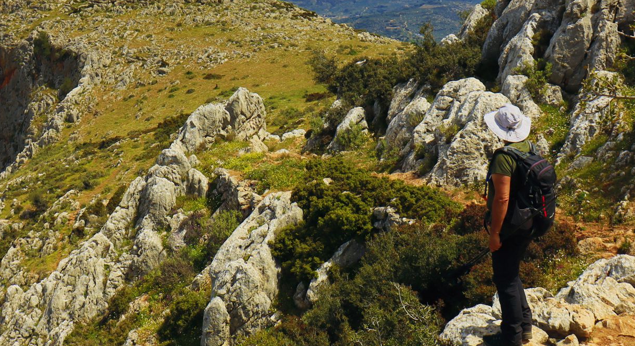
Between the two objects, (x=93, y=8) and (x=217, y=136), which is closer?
(x=217, y=136)

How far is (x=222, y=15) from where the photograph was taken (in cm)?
5652

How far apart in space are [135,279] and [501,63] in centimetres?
1525

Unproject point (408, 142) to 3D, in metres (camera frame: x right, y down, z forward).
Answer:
(3.12, -1.08, 18.95)

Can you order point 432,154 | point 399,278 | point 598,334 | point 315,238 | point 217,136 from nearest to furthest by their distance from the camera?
point 598,334, point 399,278, point 315,238, point 432,154, point 217,136

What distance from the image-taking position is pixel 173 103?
39.4m

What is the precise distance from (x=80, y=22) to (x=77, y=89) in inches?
504

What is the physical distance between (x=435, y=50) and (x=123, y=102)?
2862 cm

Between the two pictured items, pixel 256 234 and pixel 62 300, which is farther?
pixel 62 300

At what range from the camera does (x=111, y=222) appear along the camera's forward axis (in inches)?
794

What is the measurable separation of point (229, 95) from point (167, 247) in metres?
22.0

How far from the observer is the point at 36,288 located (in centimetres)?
1924

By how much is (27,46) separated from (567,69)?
47028 millimetres

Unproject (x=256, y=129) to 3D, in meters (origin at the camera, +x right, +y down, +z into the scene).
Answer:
(-3.27, -2.31, 27.45)

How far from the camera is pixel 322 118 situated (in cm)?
2480

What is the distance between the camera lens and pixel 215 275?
1497 centimetres

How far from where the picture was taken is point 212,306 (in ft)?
42.2

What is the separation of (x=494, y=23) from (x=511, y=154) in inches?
674

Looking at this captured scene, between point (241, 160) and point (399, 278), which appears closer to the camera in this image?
point (399, 278)

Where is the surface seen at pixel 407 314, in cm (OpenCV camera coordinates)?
(153, 247, 947)

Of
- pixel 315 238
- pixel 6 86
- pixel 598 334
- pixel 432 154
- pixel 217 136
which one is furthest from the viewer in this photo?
pixel 6 86

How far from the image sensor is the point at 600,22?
17.8 meters

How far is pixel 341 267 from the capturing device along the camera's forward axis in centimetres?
1328
